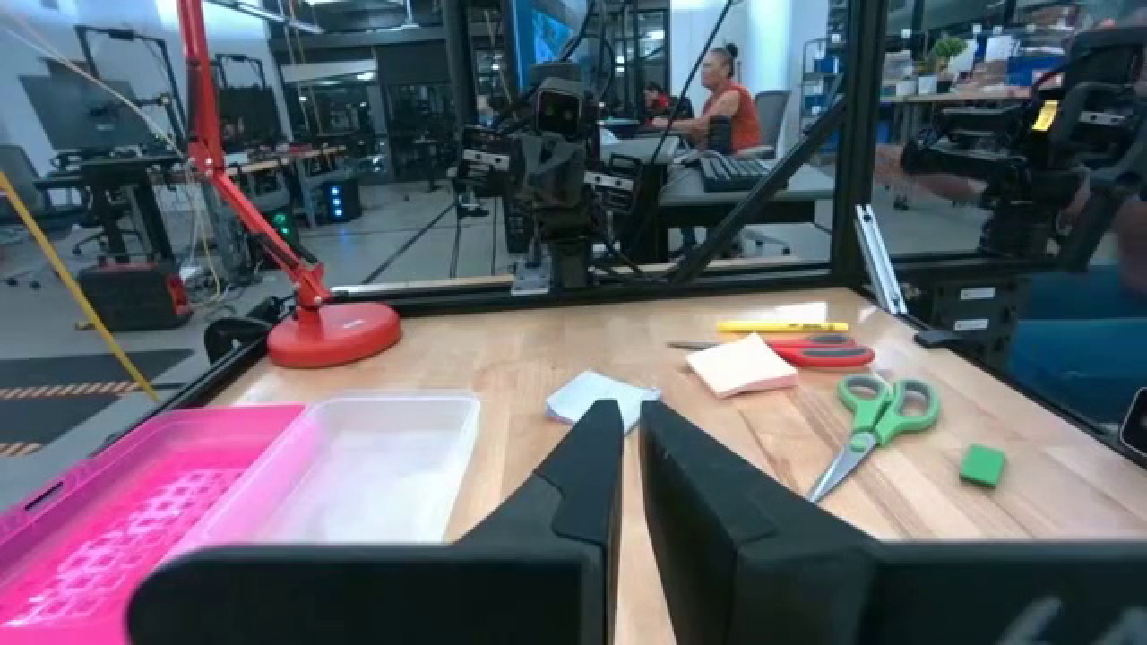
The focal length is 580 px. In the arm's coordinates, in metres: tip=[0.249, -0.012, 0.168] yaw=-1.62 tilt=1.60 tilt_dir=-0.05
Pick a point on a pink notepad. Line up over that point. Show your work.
Pink notepad: at (739, 366)
Spot straight below the gripper: below the picture
Gap right in the picture ~ 0.126 m
Gap up in the picture ~ 0.393 m
Picture right, in the arm's axes = (cos(yaw), sin(yaw)) = (cos(-1.62), sin(-1.62)) = (-0.049, -0.999)
Picture up, in the arm's axes = (-sin(yaw), cos(yaw)) = (0.999, -0.049)
Move = gap right * picture right + gap up * picture up = 0.126 * (-0.049, -0.999) + 0.393 * (0.999, -0.049) = (0.386, -0.145) m
Goal = tip + move = (0.249, -0.012) + (0.386, -0.145) = (0.635, -0.157) m
Length of the move = sqrt(0.386**2 + (-0.145)**2) = 0.412 m
Lined up before the move (within 0.02 m)? 0.412 >= 0.02, so no
